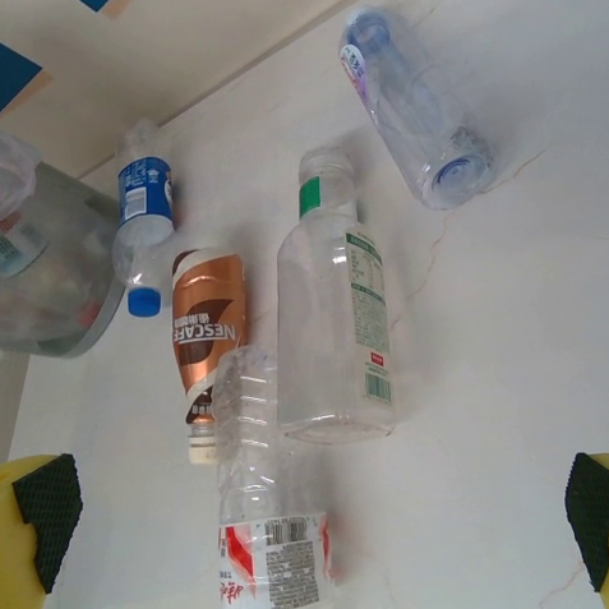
Question: Which half of the photo could you skip when looking for the white cap located at (201,446), left or right?
Answer: Right.

Question: Is the gripper's right side, from the camera's view, the side facing the white cap located at (201,446)?
Answer: No.

Question: Scanning the camera image from right to left, does the brown bottle located at (210,280) show up later than the gripper?
Answer: Yes.

Question: Would shifting the gripper slightly leftward, as seen by the camera, bring it nearer to the brown bottle located at (210,280)?
Answer: Yes.

Question: After turning the picture upside down, would the white cap located at (201,446) end up nearer the top edge than the brown bottle located at (210,280)?
Answer: Yes.

